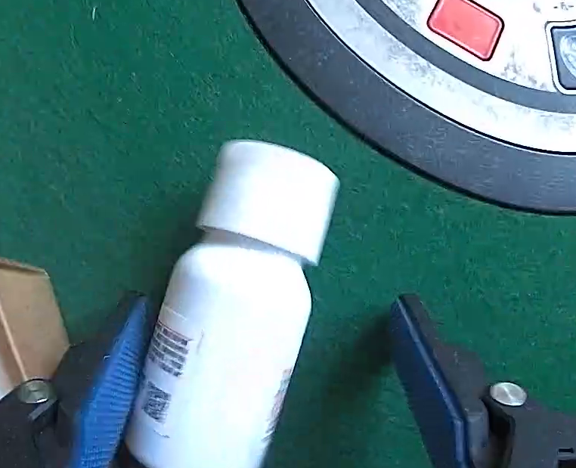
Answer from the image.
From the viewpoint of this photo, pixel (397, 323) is 108 mm away.
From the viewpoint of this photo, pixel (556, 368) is 114 mm away.
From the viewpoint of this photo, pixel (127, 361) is 96 mm away.
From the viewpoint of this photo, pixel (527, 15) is 123 mm away.
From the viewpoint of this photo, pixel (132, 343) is 100 mm away.
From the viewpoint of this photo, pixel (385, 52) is 126 mm away.
